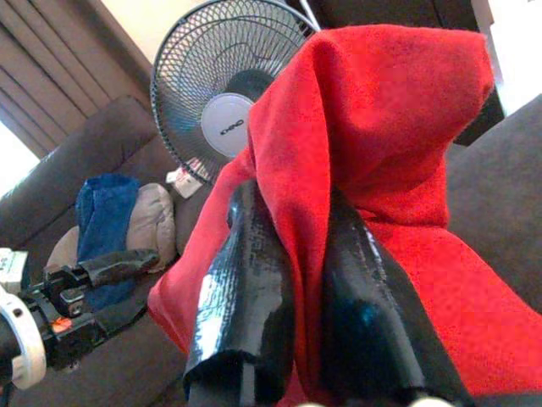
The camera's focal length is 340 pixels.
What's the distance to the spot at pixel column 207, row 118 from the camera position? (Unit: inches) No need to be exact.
Estimated at 21 inches.

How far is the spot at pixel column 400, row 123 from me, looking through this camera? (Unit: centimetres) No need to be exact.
About 7 centimetres from the camera.

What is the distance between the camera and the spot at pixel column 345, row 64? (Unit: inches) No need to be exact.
Approximately 3 inches.

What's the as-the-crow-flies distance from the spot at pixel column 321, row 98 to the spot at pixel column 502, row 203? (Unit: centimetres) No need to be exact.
The distance is about 36 centimetres.

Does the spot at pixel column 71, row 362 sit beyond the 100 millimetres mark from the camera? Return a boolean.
True

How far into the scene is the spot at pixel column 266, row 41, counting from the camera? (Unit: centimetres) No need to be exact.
Roughly 48 centimetres from the viewpoint.

